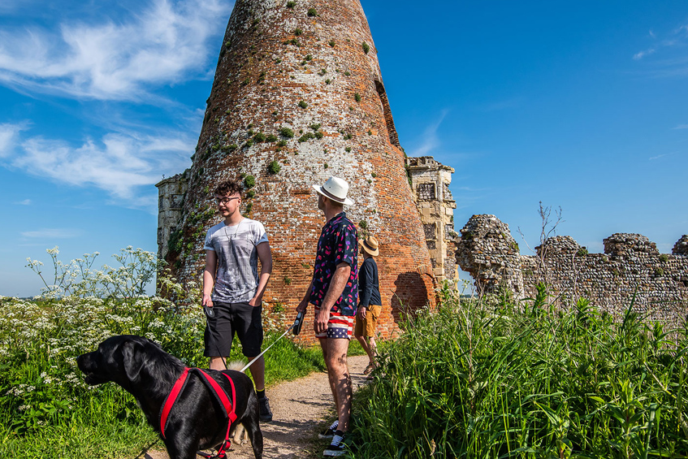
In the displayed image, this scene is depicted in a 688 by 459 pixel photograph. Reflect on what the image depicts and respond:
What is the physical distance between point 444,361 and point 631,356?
1084mm

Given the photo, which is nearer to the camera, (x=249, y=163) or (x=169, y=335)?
(x=169, y=335)

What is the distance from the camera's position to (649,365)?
252 cm

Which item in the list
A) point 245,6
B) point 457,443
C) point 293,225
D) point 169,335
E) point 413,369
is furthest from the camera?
point 245,6

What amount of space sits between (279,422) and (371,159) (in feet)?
22.1

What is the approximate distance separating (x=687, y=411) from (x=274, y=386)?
5000mm

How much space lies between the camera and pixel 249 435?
3.05 m

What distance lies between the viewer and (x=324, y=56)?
10318 mm

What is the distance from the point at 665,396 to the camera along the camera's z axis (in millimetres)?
2230

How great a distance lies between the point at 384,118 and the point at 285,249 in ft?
17.0

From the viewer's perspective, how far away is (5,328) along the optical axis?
4.42 m

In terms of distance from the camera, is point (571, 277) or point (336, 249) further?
point (571, 277)

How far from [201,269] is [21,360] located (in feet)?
15.3

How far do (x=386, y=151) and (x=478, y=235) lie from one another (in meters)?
5.15

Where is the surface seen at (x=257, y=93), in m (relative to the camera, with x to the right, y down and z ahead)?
(-2.02, -3.10, 9.81)

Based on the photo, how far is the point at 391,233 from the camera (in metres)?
9.88

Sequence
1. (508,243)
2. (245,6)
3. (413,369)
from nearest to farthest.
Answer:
1. (413,369)
2. (245,6)
3. (508,243)

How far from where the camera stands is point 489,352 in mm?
2851

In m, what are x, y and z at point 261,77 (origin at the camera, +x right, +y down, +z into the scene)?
(-1.93, -3.52, 9.95)

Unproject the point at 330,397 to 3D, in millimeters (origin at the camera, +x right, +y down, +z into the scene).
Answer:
(-196, 2233, 5609)

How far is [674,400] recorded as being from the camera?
2167 millimetres

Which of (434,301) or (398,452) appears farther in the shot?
(434,301)

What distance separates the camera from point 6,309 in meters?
4.58
